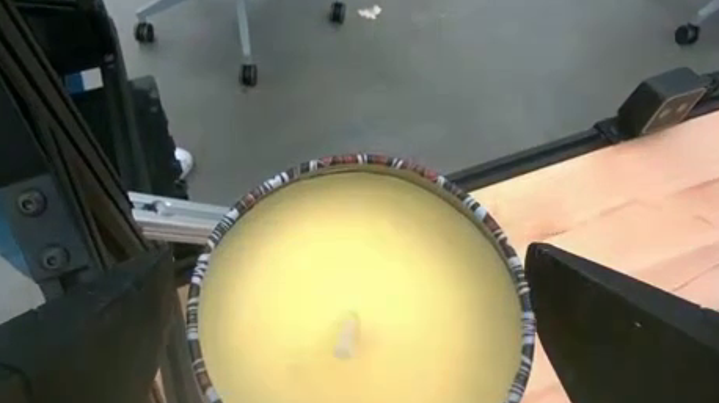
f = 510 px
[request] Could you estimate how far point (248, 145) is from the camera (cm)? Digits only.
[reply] 141.9
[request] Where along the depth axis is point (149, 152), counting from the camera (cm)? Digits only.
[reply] 40.2
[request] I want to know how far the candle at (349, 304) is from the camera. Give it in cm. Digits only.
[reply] 9.4
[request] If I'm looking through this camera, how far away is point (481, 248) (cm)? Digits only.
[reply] 9.6
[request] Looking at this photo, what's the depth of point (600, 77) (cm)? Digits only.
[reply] 166.4
